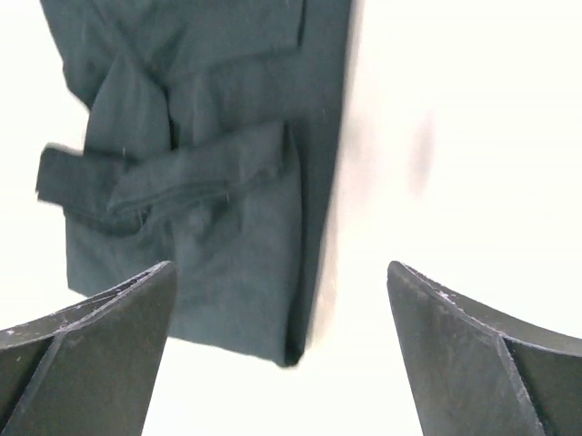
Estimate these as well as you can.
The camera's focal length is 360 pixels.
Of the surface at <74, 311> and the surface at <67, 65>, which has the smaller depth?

The surface at <74, 311>

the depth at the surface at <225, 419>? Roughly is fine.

Roughly 33 centimeters

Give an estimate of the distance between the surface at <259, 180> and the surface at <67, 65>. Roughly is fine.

Roughly 23 centimeters

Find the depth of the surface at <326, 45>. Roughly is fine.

Roughly 24 centimeters

